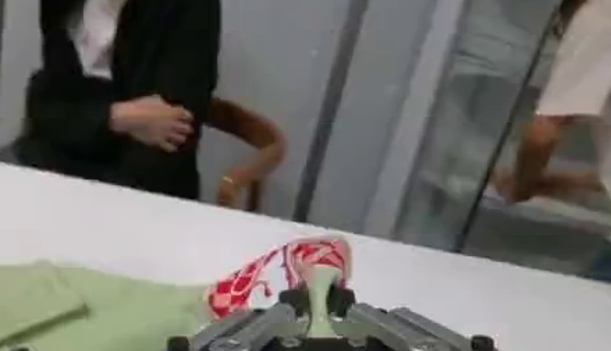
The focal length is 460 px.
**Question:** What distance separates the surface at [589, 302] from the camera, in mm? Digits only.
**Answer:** 645

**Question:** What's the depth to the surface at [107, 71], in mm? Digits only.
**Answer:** 1024

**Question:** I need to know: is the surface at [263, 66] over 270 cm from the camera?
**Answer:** no

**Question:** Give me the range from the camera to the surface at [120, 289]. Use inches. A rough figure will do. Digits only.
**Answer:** 14

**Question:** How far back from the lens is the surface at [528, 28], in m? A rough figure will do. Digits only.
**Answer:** 1.19

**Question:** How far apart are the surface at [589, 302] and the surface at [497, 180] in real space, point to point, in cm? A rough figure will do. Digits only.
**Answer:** 63

